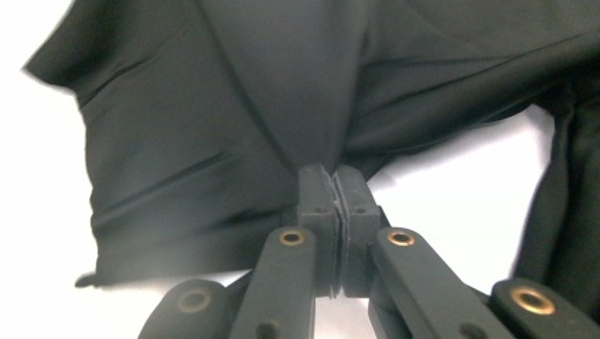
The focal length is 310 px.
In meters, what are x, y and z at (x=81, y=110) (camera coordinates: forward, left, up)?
(0.163, 0.116, 0.032)

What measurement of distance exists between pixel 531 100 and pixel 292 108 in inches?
3.51

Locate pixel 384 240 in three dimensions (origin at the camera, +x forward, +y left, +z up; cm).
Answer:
(6.7, -1.9, -1.5)

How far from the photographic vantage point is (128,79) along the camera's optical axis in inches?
6.56

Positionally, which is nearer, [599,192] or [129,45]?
[599,192]

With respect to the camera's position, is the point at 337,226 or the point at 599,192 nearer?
the point at 337,226

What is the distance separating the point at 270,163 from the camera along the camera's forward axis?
12.0 cm

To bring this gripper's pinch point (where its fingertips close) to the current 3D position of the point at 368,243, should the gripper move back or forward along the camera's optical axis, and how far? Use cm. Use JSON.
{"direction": "back", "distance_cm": 3.8}

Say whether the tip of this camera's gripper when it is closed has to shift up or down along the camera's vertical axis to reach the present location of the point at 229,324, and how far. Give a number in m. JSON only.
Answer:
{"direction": "down", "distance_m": 0.019}

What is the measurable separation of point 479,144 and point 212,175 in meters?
0.10

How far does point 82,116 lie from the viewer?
16.0 cm

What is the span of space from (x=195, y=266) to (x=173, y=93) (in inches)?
3.66

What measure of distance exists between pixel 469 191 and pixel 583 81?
0.05 meters

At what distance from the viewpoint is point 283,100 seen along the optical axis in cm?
13.4

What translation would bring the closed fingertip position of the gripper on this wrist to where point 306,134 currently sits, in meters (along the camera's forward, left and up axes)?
(0.011, 0.006, 0.022)

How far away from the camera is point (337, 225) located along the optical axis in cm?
7.7

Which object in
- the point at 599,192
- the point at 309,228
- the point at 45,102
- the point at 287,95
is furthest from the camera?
the point at 45,102

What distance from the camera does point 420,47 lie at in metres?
0.14

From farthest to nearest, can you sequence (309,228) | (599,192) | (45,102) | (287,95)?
(45,102) → (287,95) → (599,192) → (309,228)

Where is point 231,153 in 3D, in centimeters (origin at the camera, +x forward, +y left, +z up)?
(12.5, 2.7, 0.7)

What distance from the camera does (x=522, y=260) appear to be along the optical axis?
0.300 ft

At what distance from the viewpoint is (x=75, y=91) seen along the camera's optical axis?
6.75 inches

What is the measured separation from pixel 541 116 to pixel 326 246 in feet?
0.30

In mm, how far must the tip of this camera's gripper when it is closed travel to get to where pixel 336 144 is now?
19

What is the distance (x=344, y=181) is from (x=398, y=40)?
8.9 cm

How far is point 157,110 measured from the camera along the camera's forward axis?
0.15 metres

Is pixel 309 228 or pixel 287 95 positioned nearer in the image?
pixel 309 228
